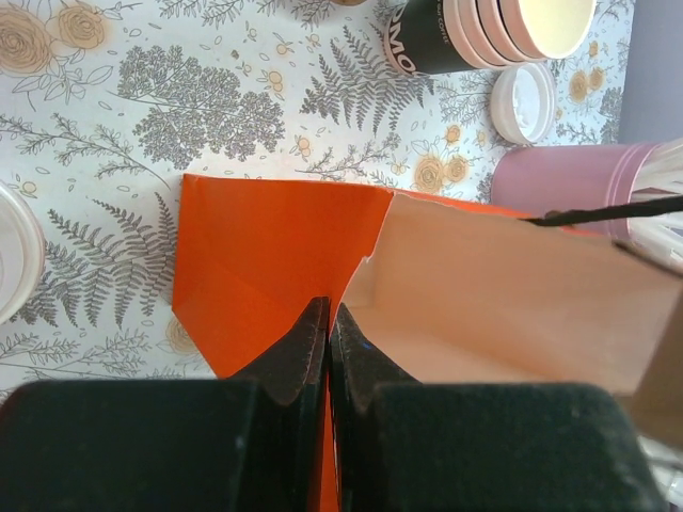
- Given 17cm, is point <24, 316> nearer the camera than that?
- No
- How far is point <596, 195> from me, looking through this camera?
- 39.8cm.
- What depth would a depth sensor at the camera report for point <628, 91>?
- 61.0cm from the camera.
